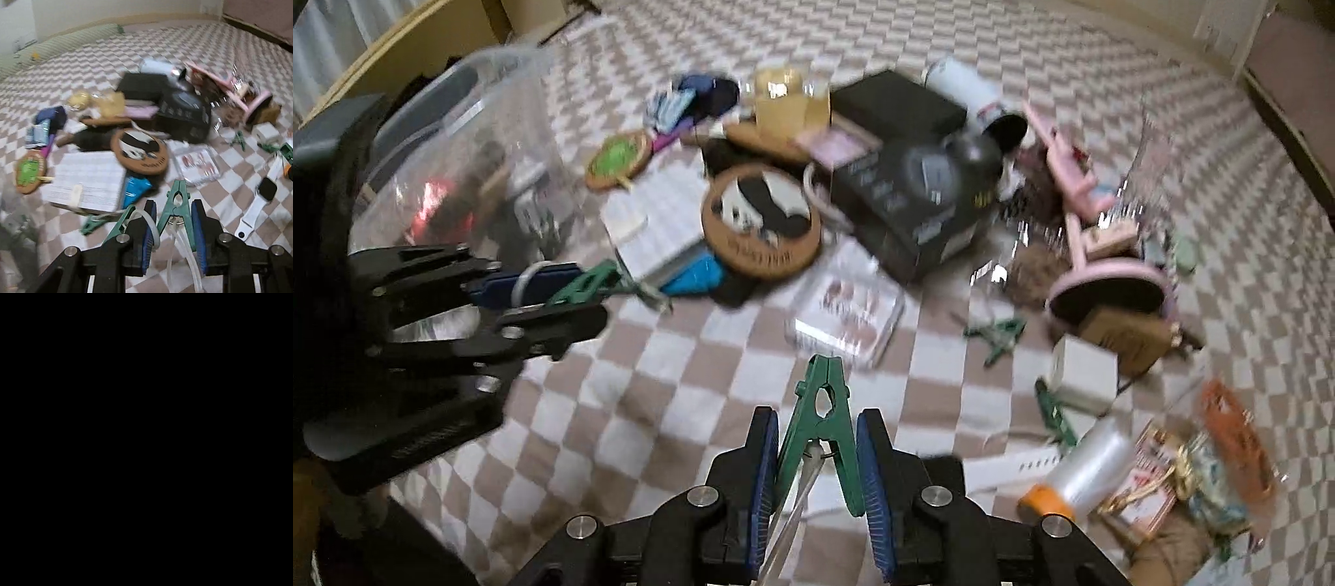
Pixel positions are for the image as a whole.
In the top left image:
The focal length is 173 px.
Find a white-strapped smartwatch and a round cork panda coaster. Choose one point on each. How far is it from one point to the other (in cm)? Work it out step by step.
White-strapped smartwatch: pixel (261, 196), depth ≈ 26.0 cm
Round cork panda coaster: pixel (140, 148), depth ≈ 27.2 cm
Gap in the image plane ≈ 21.7 cm
Depth gap = 27.2 - 26.0 = 1.2 cm
Total distance = sqrt(gap in the image plane^2 + depth gap^2) = sqrt(21.7^2 + 1.2^2) = 21.7 cm
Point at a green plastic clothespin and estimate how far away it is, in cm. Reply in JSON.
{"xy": [177, 203], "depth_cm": 12.4}
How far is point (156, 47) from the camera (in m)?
0.64
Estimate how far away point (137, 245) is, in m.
0.08
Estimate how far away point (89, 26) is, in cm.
70.8
